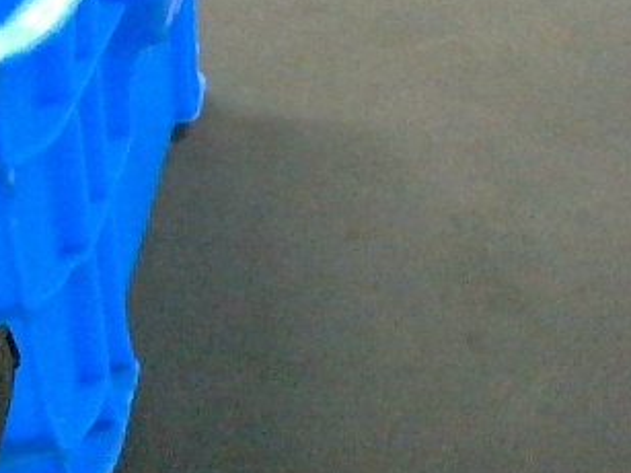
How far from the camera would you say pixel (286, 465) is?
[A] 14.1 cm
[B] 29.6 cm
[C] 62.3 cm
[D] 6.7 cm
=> B
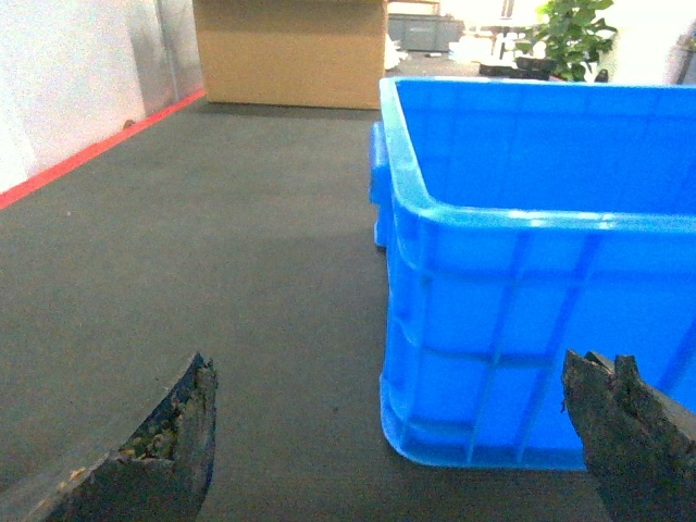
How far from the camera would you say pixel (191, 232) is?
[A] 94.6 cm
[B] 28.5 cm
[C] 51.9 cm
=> C
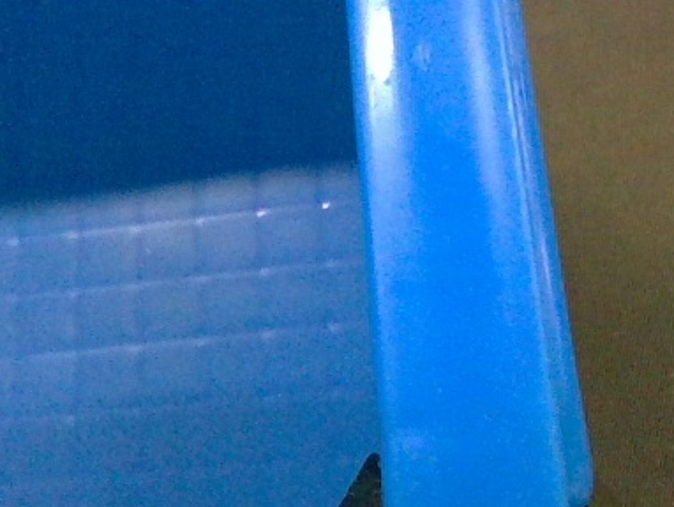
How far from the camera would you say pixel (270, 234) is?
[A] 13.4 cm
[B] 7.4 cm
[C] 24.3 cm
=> C
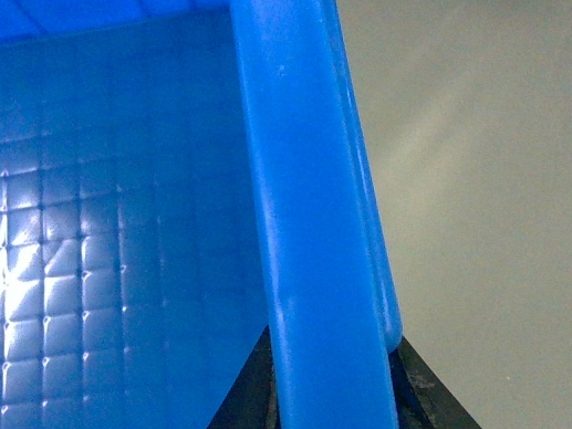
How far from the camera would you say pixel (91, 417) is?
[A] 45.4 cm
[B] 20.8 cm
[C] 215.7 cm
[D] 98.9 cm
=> B
